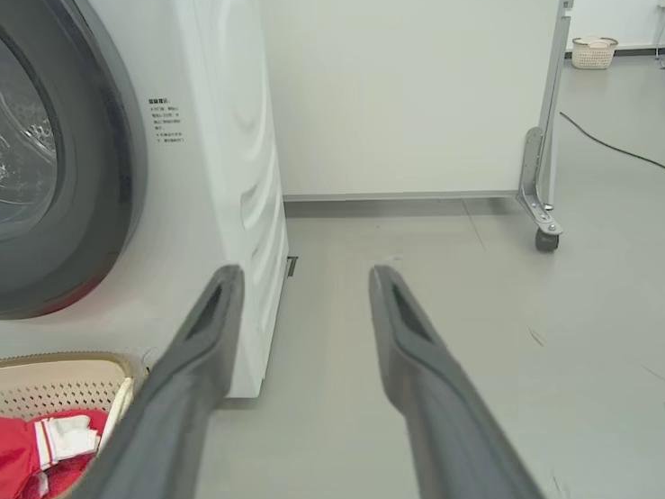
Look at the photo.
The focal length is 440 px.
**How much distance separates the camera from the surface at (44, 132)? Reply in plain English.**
The distance from the camera to the surface at (44, 132) is 45.2 centimetres.

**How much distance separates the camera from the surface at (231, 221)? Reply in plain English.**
The distance from the camera to the surface at (231, 221) is 50.5 centimetres.

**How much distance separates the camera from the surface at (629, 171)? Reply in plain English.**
The distance from the camera to the surface at (629, 171) is 121.9 centimetres.

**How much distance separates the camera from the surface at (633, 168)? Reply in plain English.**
The distance from the camera to the surface at (633, 168) is 123.6 centimetres.

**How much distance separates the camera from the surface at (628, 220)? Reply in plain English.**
The distance from the camera to the surface at (628, 220) is 100.8 centimetres.

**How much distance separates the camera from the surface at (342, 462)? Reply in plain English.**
The distance from the camera to the surface at (342, 462) is 53.3 centimetres.

